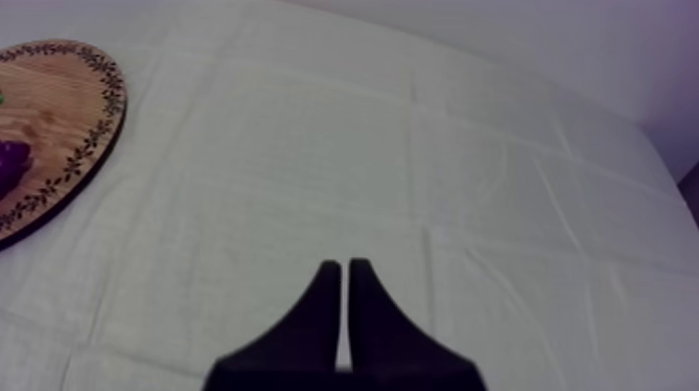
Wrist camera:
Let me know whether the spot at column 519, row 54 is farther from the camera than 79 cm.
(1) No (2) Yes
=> 1
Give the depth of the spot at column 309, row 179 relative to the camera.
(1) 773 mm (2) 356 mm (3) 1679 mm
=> 2
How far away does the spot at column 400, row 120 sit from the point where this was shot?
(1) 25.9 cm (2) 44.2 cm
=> 2
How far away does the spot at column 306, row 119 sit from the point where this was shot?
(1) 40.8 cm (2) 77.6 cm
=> 1
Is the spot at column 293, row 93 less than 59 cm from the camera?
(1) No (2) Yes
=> 2
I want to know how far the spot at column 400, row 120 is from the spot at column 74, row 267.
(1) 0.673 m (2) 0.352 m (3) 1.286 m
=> 2
